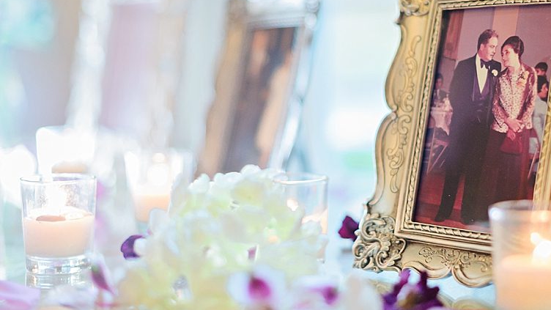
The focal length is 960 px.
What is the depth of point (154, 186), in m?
0.85
